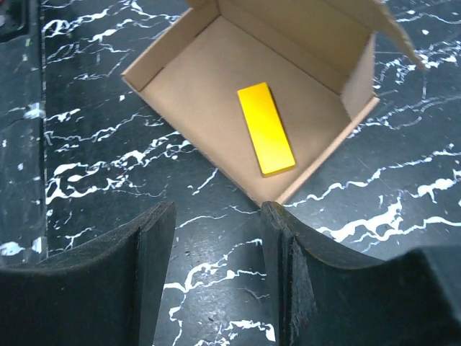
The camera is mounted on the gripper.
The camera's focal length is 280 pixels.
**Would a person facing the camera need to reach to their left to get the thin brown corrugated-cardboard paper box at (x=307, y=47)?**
yes

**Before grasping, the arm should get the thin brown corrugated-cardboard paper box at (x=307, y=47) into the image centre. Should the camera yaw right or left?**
right

